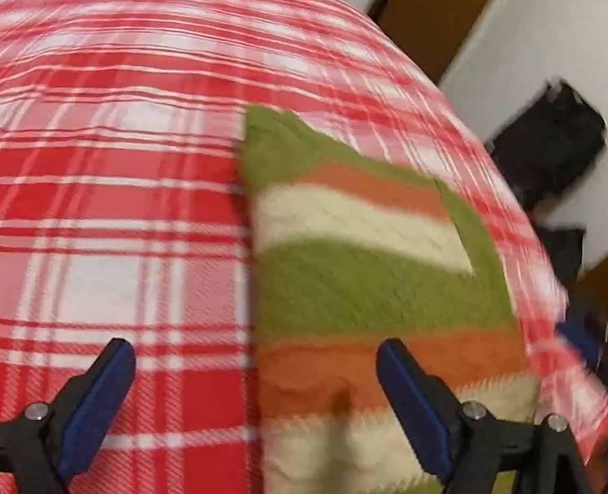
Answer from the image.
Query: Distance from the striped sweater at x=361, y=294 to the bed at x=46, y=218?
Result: Looks like 19.7 cm.
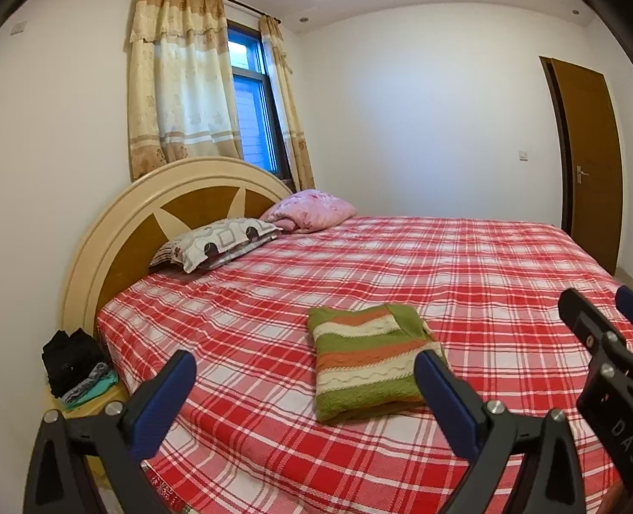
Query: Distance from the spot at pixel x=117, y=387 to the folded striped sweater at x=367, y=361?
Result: Looks like 90.8 cm.
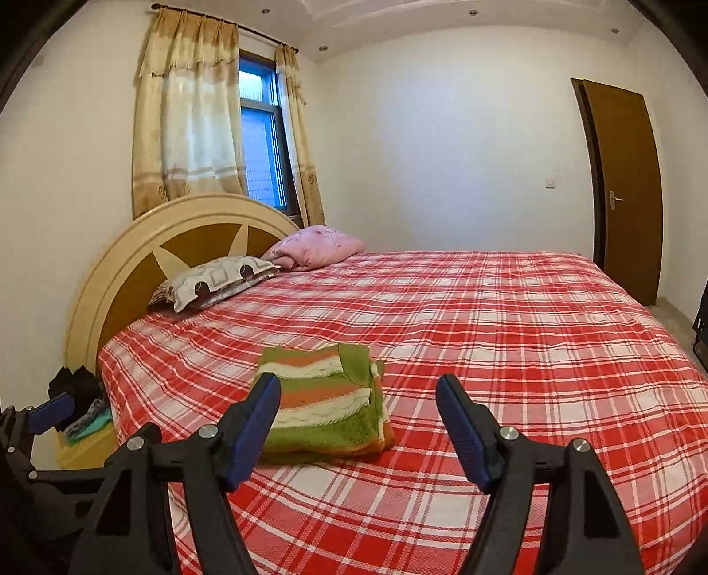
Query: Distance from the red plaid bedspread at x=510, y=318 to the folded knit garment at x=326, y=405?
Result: Looks like 50.3 cm.
